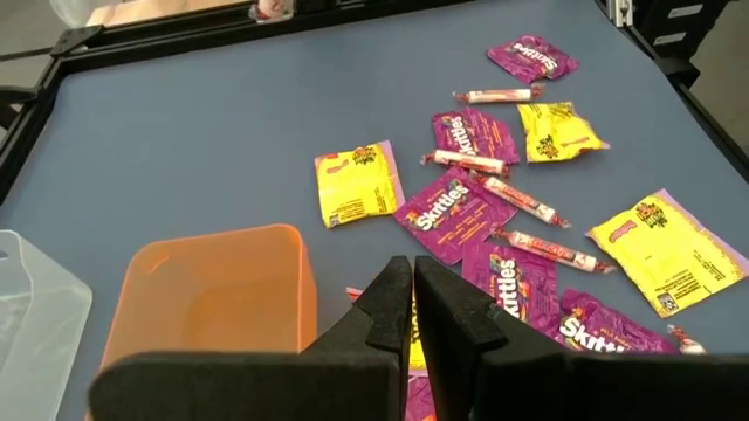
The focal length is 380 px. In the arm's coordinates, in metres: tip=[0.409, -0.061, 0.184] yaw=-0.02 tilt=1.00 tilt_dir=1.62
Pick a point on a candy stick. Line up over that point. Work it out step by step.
Candy stick: pixel (550, 250)
Where the gripper would land: (421, 403)
Error right in the image ≈ 0.109 m
Error up in the image ≈ 0.105 m
Image right, in the arm's axes = (cos(yaw), sin(yaw)) = (cos(-0.02), sin(-0.02)) = (1.000, -0.020)
Image up, in the arm's axes = (-sin(yaw), cos(yaw)) = (0.020, 1.000)
Move = error right * image right + error up * image up = 0.109 * (1.000, -0.020) + 0.105 * (0.020, 1.000) = (0.111, 0.103) m
Goal = tip + move = (0.409, -0.061) + (0.111, 0.103) = (0.520, 0.042) m
Distance to move = sqrt(0.111^2 + 0.103^2) = 0.151 m
Lined up before moving (within 0.02 m)? 0.151 >= 0.02, so no
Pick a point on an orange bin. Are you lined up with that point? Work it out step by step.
Orange bin: pixel (219, 294)
Where the gripper would land: (421, 403)
Error right in the image ≈ -0.163 m
Error up in the image ≈ 0.087 m
Image right, in the arm's axes = (cos(yaw), sin(yaw)) = (cos(-0.02), sin(-0.02)) = (1.000, -0.020)
Image up, in the arm's axes = (-sin(yaw), cos(yaw)) = (0.020, 1.000)
Move = error right * image right + error up * image up = -0.163 * (1.000, -0.020) + 0.087 * (0.020, 1.000) = (-0.161, 0.090) m
Goal = tip + move = (0.409, -0.061) + (-0.161, 0.090) = (0.248, 0.029) m
Distance to move = sqrt((-0.161)^2 + 0.090^2) = 0.184 m
Lined up (within 0.02 m)? 0.184 >= 0.02, so no
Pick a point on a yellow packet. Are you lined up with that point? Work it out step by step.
Yellow packet: pixel (680, 263)
Where the gripper would land: (421, 403)
Error right in the image ≈ 0.199 m
Error up in the image ≈ 0.088 m
Image right, in the arm's axes = (cos(yaw), sin(yaw)) = (cos(-0.02), sin(-0.02)) = (1.000, -0.020)
Image up, in the arm's axes = (-sin(yaw), cos(yaw)) = (0.020, 1.000)
Move = error right * image right + error up * image up = 0.199 * (1.000, -0.020) + 0.088 * (0.020, 1.000) = (0.201, 0.084) m
Goal = tip + move = (0.409, -0.061) + (0.201, 0.084) = (0.610, 0.023) m
Distance to move = sqrt(0.201^2 + 0.084^2) = 0.218 m
Lined up (within 0.02 m)? 0.218 >= 0.02, so no
